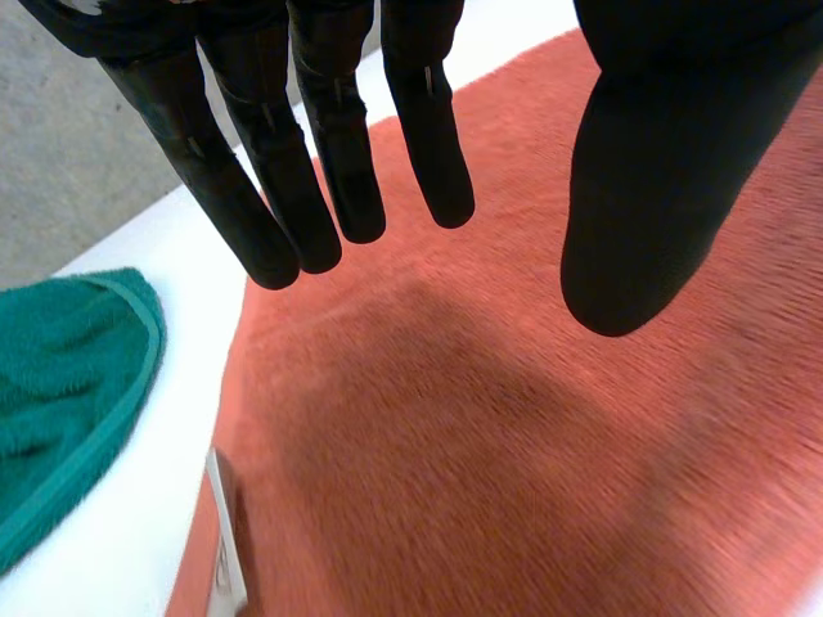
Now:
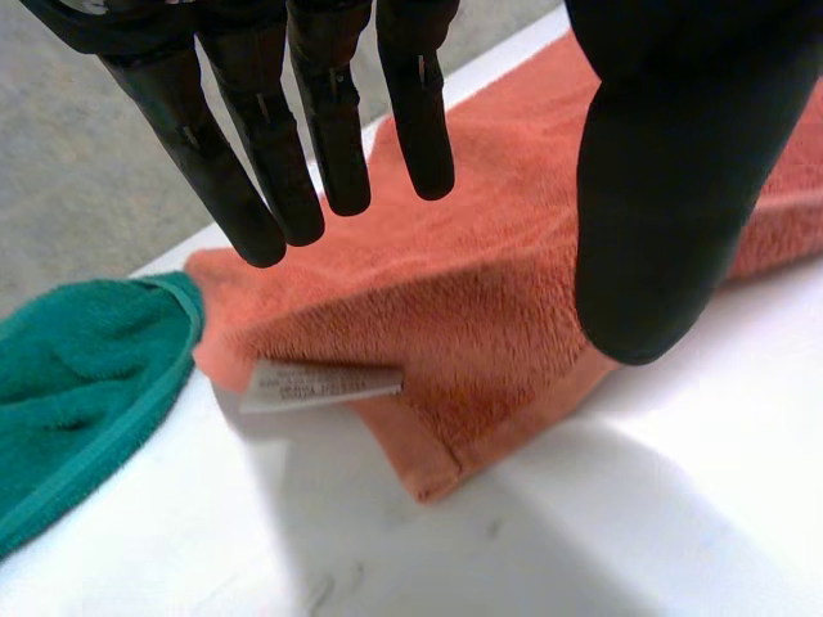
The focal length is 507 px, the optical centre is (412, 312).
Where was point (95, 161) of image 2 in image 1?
[25, 134]
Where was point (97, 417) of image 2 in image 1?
[52, 442]
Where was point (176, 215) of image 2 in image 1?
[123, 189]
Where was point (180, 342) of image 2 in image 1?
[137, 356]
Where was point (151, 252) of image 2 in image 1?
[99, 231]
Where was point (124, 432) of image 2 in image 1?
[82, 464]
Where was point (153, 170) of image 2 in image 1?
[92, 142]
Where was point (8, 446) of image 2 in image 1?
out of view
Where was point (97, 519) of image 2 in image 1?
[61, 561]
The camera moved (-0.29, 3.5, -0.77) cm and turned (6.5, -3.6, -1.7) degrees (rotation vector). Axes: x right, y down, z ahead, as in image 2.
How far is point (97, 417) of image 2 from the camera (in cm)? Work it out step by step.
Match in image 1: (52, 442)
Lens distortion: small
Without the rotation = (52, 442) rotated by (-6.5, 3.6, 1.7) degrees = (82, 488)
Parallax in y = 488 - 417 = 71 px
Pixels from centre = 488 - 312 = 176 px
Depth = (focal length * move down - pixels from centre * move ahead) / parallax = (507 * 3.5 - 176 * (-0.77)) / 71 = (1774.5 - (-135.52)) / 71 = 1910.02 / 71 = 26.9 cm
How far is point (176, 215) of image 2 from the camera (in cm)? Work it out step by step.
Match in image 1: (123, 189)
Lens distortion: small
Without the rotation = (123, 189) rotated by (-6.5, 3.6, 1.7) degrees = (172, 244)
Parallax in y = 244 - 215 = 29 px
Pixels from centre = 244 - 312 = -68 px
Depth = (focal length * move down - pixels from centre * move ahead) / parallax = (507 * 3.5 - (-68) * (-0.77)) / 29 = (1774.5 - 52.36) / 29 = 1722.14 / 29 = 59.4 cm
